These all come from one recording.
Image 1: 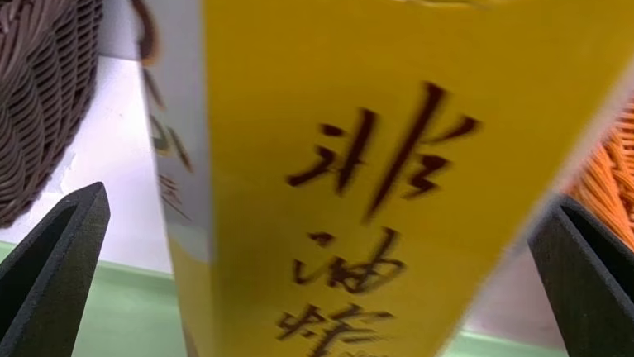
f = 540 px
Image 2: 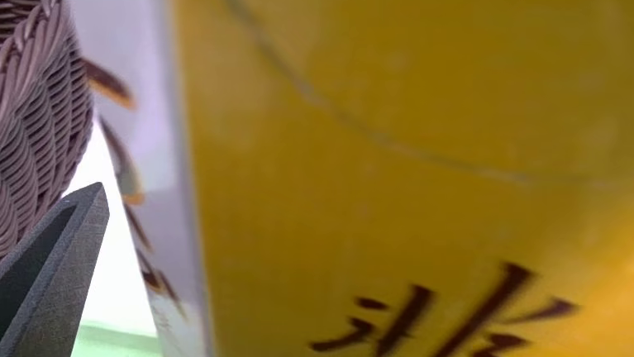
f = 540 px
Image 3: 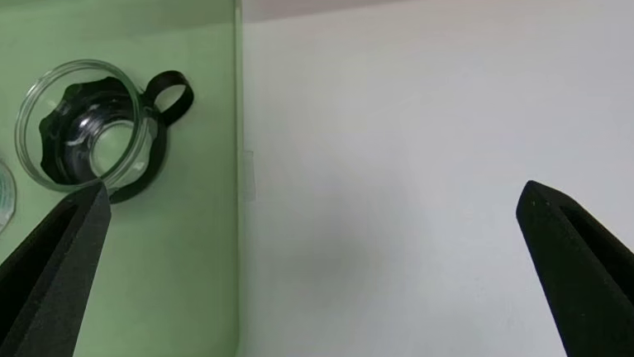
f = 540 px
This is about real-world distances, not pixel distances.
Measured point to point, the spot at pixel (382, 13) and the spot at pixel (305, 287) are 169 mm apart.
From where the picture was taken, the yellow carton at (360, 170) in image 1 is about 64 mm away.
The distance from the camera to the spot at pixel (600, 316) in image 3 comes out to 89 mm.
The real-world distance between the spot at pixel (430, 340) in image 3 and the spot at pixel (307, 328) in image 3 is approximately 64 mm.
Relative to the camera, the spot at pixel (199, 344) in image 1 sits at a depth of 111 mm.
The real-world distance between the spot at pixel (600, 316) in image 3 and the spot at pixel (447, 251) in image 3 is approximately 201 mm.
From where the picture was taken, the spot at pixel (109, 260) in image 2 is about 250 mm away.
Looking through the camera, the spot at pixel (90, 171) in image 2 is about 291 mm away.
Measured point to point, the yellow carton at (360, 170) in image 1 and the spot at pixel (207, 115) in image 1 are 19 mm apart.
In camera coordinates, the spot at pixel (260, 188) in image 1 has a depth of 68 mm.
